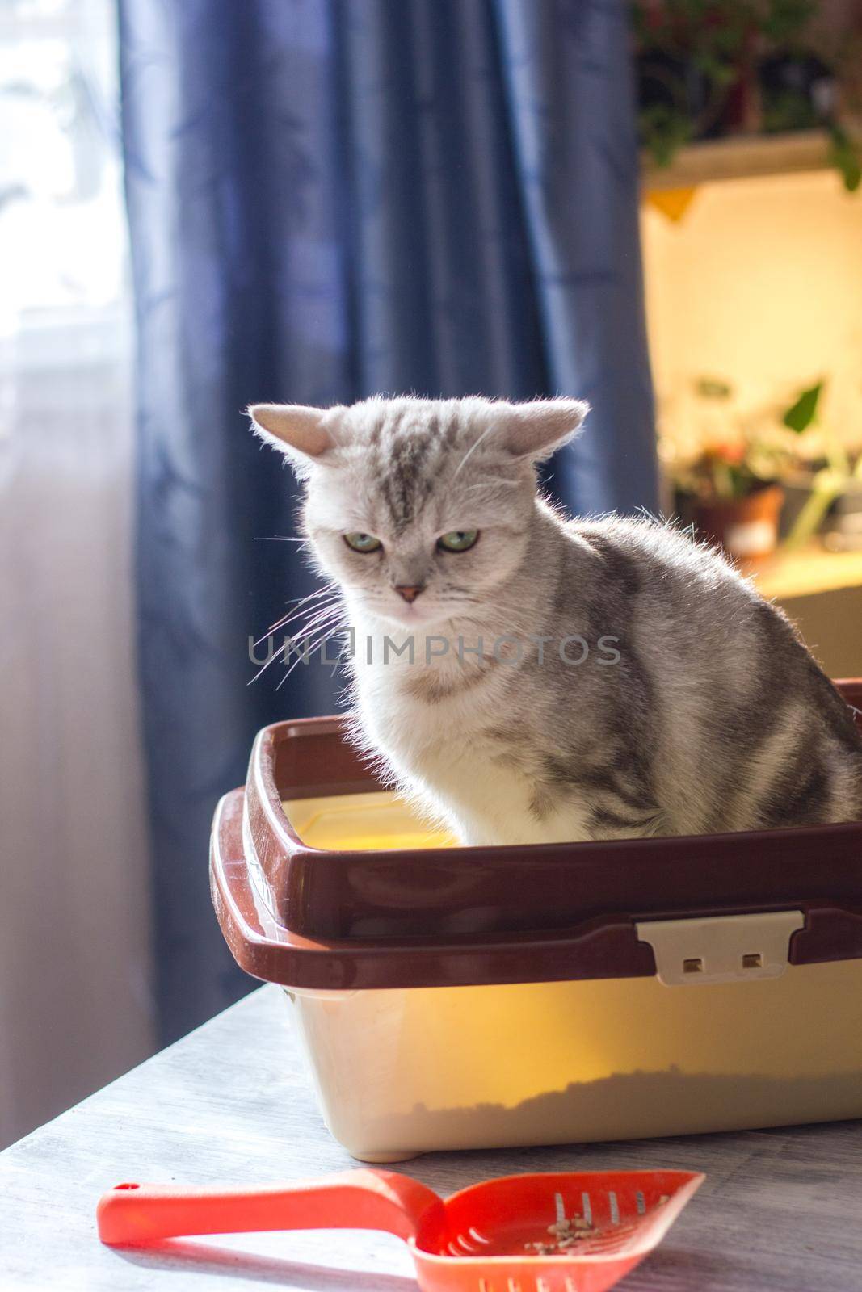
I need the width of the flower pot @ (742, 522). Answer in meters. Reply in plain English.
Side to side, the width of the flower pot @ (742, 522) is about 0.10 metres.
Longest visible extent of the potted plant @ (733, 486) (meters)? Reply in plain English.
Based on the photo, the length of the potted plant @ (733, 486) is estimated at 0.22 metres.
From this vantage point, how far off is the flower pot @ (742, 522) (meters)? Reply in plain English.
From the lens, the flower pot @ (742, 522) is about 2.12 metres away.
